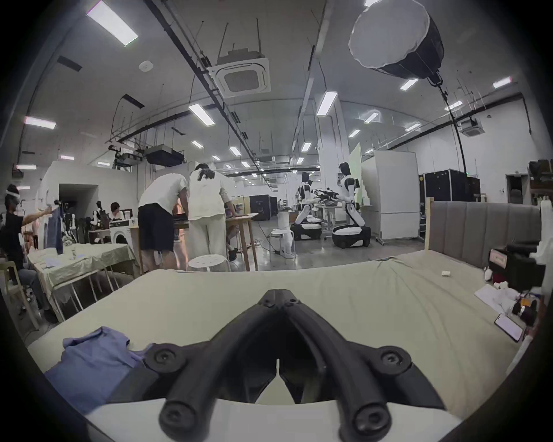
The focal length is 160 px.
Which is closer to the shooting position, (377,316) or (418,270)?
(377,316)

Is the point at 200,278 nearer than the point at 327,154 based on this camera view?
Yes

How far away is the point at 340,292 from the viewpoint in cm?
60.9

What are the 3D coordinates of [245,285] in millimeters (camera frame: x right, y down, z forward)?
(-151, 310, 739)

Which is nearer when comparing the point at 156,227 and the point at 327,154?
the point at 156,227

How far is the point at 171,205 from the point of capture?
1447mm

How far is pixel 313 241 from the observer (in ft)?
11.225

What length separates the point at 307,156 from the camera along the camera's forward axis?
7805 mm

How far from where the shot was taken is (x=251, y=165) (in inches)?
323.64

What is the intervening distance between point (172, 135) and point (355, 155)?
23.775 feet

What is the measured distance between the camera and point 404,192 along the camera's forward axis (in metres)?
2.512

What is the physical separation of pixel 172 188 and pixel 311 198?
277.5 centimetres

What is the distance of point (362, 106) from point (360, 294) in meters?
7.692

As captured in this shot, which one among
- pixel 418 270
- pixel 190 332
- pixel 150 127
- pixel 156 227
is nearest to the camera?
pixel 190 332

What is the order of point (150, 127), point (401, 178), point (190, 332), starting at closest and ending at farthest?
point (190, 332) → point (401, 178) → point (150, 127)

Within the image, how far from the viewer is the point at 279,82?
4008 mm

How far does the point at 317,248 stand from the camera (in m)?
2.922

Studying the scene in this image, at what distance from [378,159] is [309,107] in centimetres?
454.6

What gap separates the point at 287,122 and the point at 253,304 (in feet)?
25.009

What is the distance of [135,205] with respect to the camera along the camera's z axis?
5376mm

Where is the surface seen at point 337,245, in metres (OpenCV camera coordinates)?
(1.120, 0.455, 2.883)

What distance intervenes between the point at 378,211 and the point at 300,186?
5.753 ft

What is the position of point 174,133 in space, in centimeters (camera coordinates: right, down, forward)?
(-459.8, -396.8, 575.1)
